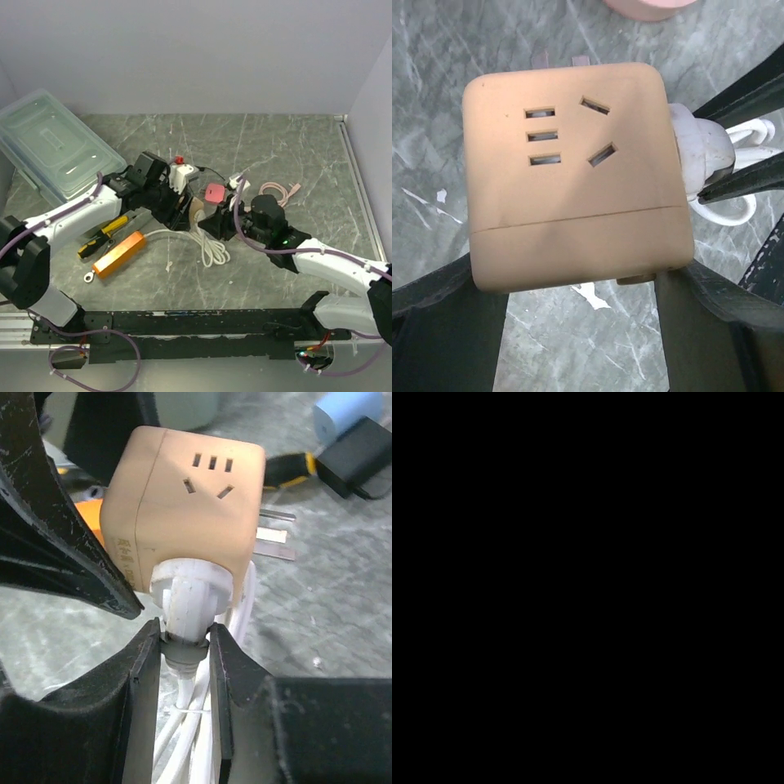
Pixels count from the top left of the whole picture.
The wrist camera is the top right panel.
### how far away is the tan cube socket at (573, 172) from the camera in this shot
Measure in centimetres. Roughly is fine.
9 cm

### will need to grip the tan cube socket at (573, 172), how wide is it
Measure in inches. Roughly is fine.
2 in

